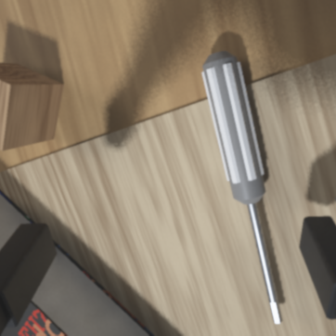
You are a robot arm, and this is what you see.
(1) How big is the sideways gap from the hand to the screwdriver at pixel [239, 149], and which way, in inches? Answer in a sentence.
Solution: The side offset from the fingertips to the screwdriver at pixel [239, 149] works out to 0.9 inches right.
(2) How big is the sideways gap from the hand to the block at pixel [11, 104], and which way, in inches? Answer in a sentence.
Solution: The side offset from the fingertips to the block at pixel [11, 104] works out to 2.7 inches left.
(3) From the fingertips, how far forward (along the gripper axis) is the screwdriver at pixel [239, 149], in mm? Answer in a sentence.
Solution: The fingertips would come level with the screwdriver at pixel [239, 149] after a forward move of 19 millimeters.
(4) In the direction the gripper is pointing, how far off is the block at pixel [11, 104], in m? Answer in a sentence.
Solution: Measured along the approach axis, the fingertips are short of the block at pixel [11, 104] by 0.040 meters.
